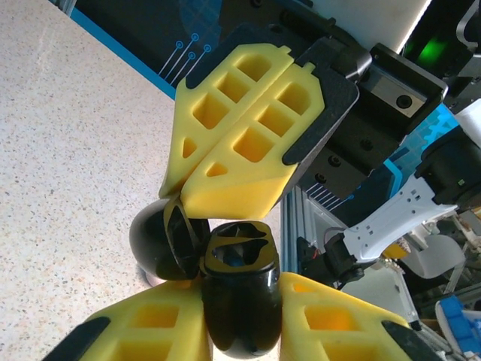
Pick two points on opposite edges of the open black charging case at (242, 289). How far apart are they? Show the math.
Physical size ≈ 1.8 cm
Endpoints: (201, 292), (279, 287)
Apparent size = √((279 - 201)² + (292 - 287)²) = 78 px
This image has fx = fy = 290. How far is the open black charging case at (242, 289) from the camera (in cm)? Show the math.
Depth = focal length · physical size / apparent size = 290 · 1.8 / 78 = 6.7 cm
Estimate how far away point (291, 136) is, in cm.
9.5
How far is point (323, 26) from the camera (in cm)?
11.4
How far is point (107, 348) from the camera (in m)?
0.05
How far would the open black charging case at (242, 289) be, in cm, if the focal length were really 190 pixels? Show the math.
Depth = focal length · physical size / apparent size = 190 · 1.8 / 78 = 4.4 cm
